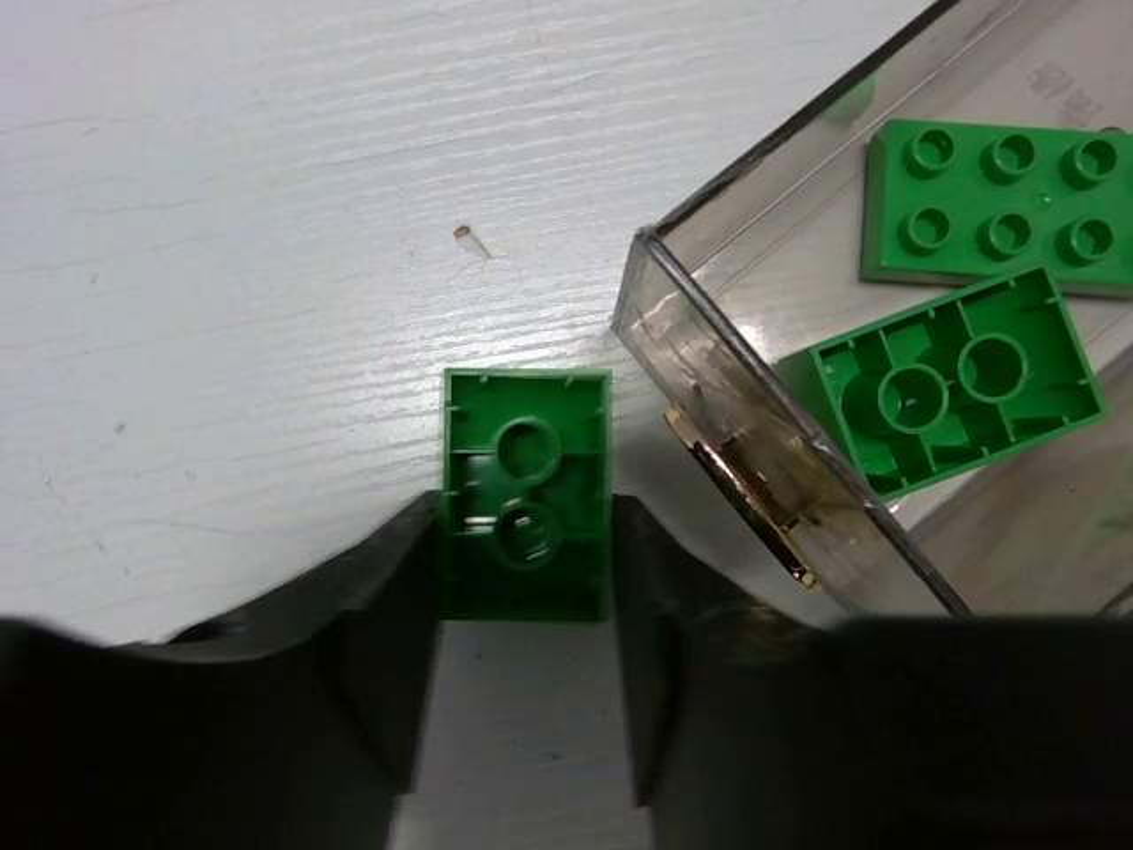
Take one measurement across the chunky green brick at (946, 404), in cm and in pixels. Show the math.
Actual span ≈ 3.0 cm
Opposite edges: (910, 310), (972, 468)
Apparent span = √((972 − 910)² + (468 − 310)²) = 170 px
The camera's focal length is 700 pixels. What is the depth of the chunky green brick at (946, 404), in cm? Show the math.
Distance = focal length × actual span / apparent span = 700 × 3.0 / 170 = 12.4 cm
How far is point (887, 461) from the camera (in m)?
0.131
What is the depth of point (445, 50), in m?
0.153
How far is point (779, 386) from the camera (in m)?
0.082
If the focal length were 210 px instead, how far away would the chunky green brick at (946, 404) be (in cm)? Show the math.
Distance = focal length × actual span / apparent span = 210 × 3.0 / 170 = 3.7 cm
